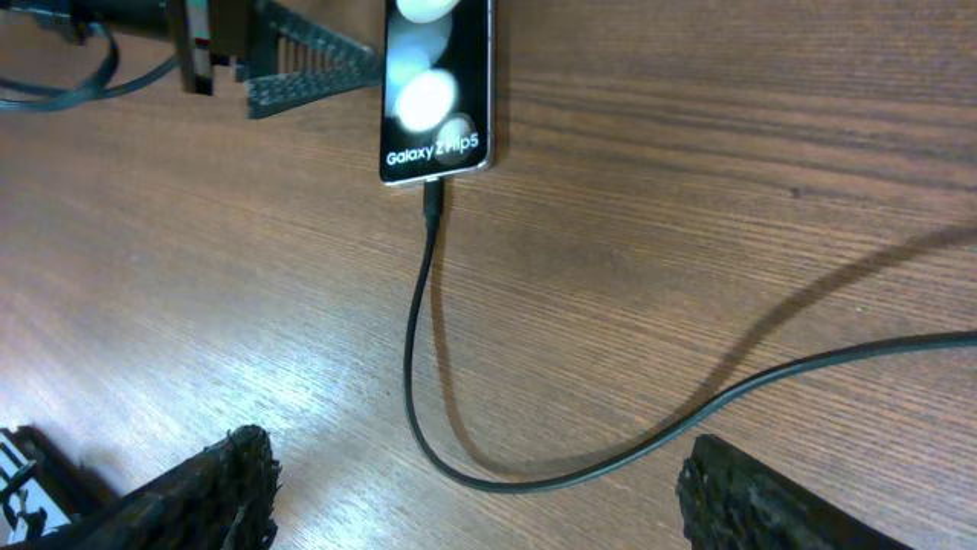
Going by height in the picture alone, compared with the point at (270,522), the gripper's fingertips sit higher.
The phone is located 21 centimeters from the end effector's fingertips.
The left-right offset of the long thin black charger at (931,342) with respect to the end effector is 15 centimeters to the right.
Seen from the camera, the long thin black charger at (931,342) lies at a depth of 16 centimeters.
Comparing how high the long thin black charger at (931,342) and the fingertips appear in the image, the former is higher.
